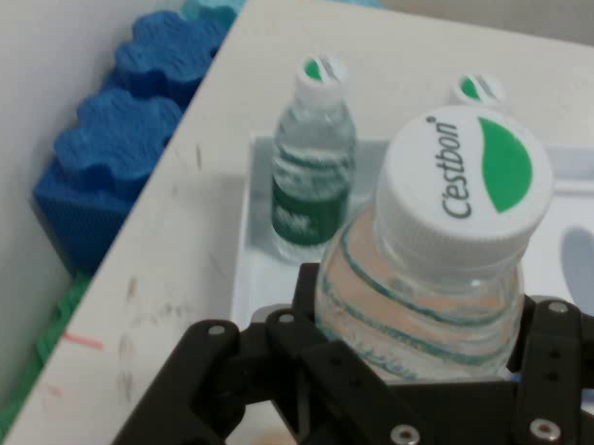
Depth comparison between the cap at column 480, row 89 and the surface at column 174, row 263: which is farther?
surface at column 174, row 263
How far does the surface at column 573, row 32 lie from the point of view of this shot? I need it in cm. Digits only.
87.6
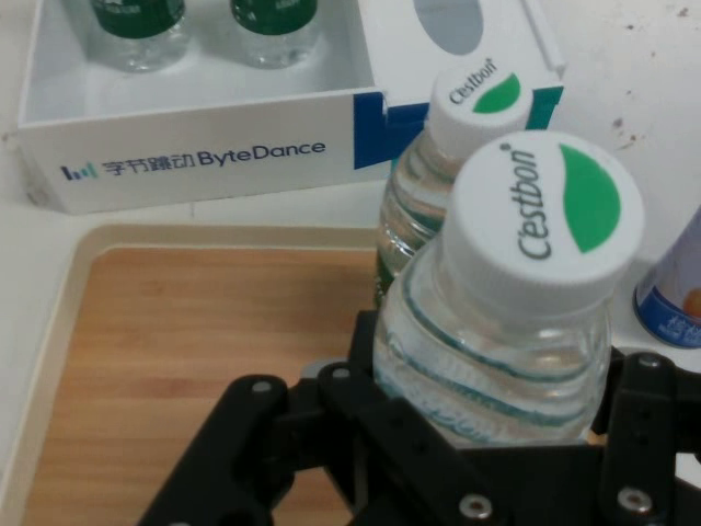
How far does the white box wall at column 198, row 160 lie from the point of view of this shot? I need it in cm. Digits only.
39.4
